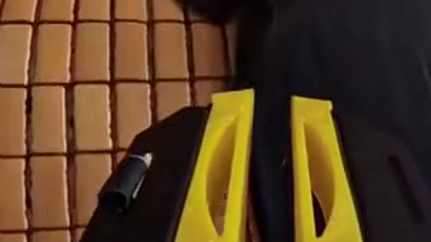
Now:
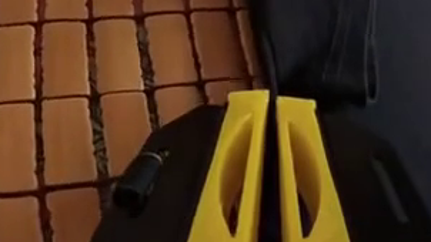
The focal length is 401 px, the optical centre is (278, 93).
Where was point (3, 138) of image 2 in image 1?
out of view
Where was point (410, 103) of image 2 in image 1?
[362, 20]
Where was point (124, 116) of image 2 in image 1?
out of view
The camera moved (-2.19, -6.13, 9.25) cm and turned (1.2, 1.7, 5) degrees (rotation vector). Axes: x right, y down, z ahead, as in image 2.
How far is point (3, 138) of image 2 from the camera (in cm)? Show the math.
Match in image 1: out of view, so can't triangulate
Estimated depth ≈ 13.6 cm
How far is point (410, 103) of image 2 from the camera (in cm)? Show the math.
Match in image 1: (362, 20)
Lens distortion: too large to triangulate
Estimated depth ≈ 21.8 cm
